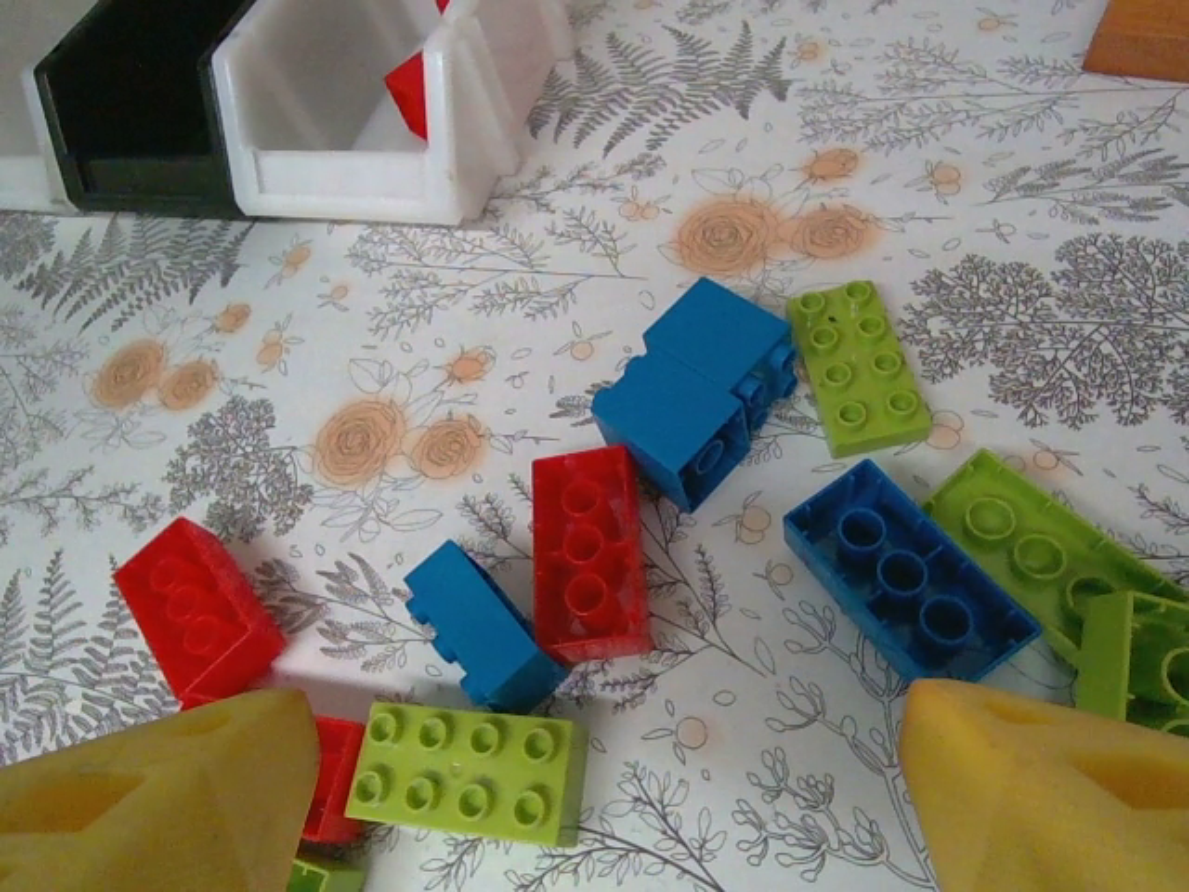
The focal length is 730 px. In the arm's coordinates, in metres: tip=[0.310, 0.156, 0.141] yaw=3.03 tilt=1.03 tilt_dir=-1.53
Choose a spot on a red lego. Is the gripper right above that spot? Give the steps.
Red lego: at (587, 562)
Going straight down, the gripper lands at: (721, 817)
Error right in the image ~ -0.031 m
Error up in the image ~ 0.069 m
Image right, in the arm's axes = (cos(yaw), sin(yaw)) = (cos(3.03), sin(3.03)) = (-0.994, 0.111)
Image up, in the arm's axes = (-sin(yaw), cos(yaw)) = (-0.111, -0.994)
Move = error right * image right + error up * image up = -0.031 * (-0.994, 0.111) + 0.069 * (-0.111, -0.994) = (0.023, -0.072) m
New position = tip + move = (0.310, 0.156) + (0.023, -0.072) = (0.333, 0.084) m
Length of the move = sqrt(0.023**2 + (-0.072)**2) = 0.076 m
Lined up (within 0.02 m)? 0.076 >= 0.02, so no
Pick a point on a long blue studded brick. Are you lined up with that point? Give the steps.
Long blue studded brick: at (716, 333)
Going straight down, the gripper lands at: (721, 817)
Error right in the image ~ 0.017 m
Error up in the image ~ 0.139 m
Image right, in the arm's axes = (cos(yaw), sin(yaw)) = (cos(3.03), sin(3.03)) = (-0.994, 0.111)
Image up, in the arm's axes = (-sin(yaw), cos(yaw)) = (-0.111, -0.994)
Move = error right * image right + error up * image up = 0.017 * (-0.994, 0.111) + 0.139 * (-0.111, -0.994) = (-0.032, -0.136) m
New position = tip + move = (0.310, 0.156) + (-0.032, -0.136) = (0.278, 0.020) m
Length of the move = sqrt((-0.032)**2 + (-0.136)**2) = 0.140 m
Lined up (within 0.02 m)? 0.140 >= 0.02, so no
